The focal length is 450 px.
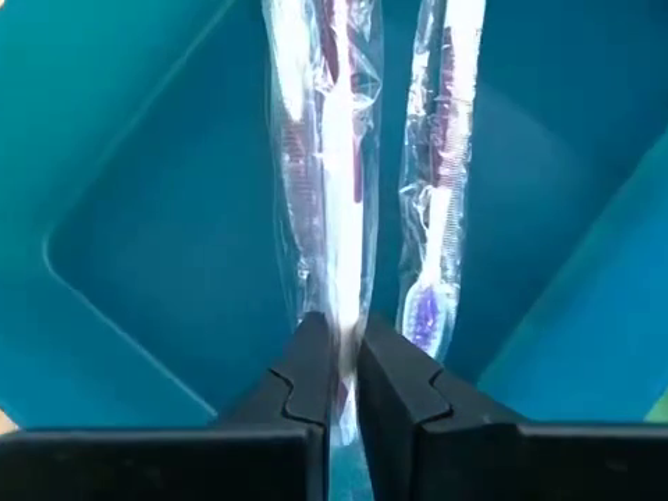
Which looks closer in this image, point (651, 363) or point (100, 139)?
point (651, 363)

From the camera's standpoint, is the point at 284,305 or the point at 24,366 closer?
the point at 24,366

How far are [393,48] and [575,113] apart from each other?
0.068 metres

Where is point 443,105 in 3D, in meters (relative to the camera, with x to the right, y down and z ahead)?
(0.037, -0.050, 0.158)

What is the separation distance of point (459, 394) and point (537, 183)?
117mm

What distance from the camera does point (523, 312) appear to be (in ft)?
0.517

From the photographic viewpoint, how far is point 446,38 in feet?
0.524

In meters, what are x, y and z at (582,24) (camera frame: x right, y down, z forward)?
(0.088, -0.081, 0.166)

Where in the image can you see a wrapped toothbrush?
(327,209)

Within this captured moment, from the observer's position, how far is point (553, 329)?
0.144 m

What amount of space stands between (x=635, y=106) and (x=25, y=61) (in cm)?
19.7

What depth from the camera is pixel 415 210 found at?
156mm

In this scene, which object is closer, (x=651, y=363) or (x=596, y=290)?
(x=651, y=363)

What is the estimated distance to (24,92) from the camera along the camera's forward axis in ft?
0.422

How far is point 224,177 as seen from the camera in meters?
0.169

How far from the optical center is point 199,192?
0.169 meters

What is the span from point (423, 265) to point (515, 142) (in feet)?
0.187

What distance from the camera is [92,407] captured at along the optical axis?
12.0cm
